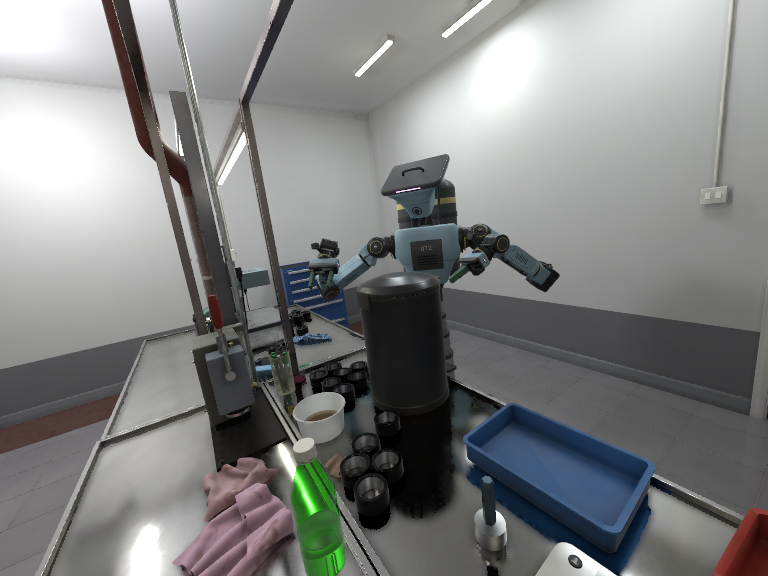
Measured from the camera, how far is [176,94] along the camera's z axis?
3.021ft

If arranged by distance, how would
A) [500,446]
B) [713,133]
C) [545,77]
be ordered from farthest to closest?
[545,77] → [713,133] → [500,446]

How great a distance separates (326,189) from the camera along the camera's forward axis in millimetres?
3954

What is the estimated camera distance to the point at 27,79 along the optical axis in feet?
8.13

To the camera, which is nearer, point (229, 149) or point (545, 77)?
point (229, 149)

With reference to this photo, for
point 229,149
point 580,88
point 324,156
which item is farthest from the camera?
point 324,156

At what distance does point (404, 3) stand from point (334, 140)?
197.6 centimetres

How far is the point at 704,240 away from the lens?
173.9 cm

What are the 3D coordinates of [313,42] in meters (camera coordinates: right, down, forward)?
(-0.567, -1.976, 2.446)

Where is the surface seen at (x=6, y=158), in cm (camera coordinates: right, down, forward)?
(-305.9, -104.9, 246.2)

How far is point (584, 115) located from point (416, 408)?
7.724 feet

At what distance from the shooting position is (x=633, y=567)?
44.7 centimetres

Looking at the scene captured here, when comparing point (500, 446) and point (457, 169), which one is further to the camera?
point (457, 169)

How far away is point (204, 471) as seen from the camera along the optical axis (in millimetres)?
743

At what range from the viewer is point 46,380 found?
2.72m

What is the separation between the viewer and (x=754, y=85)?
1.49 m

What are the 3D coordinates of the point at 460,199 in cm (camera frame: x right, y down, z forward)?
(79.2, -91.6, 314.5)

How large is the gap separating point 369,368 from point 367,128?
4081mm

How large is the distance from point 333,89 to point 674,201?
3169mm

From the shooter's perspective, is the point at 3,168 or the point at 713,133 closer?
the point at 713,133

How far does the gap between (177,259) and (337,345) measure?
8.607 feet

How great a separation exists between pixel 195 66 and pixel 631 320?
3957 mm

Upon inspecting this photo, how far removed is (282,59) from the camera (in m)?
2.63
